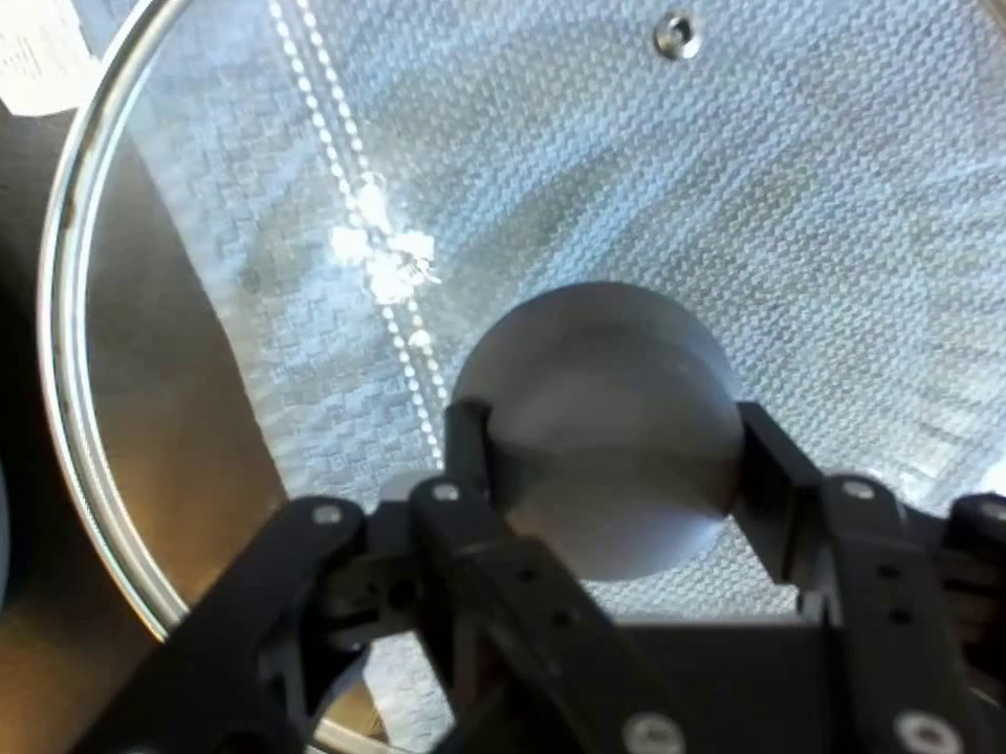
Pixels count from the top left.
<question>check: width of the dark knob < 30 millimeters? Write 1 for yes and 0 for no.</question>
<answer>0</answer>
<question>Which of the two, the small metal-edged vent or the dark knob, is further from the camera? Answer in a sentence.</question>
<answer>From the camera's viewpoint, the farther of the small metal-edged vent and the dark knob is the small metal-edged vent.</answer>
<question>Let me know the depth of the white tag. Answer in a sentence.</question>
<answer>The white tag has a depth from the camera of 236 millimeters.</answer>
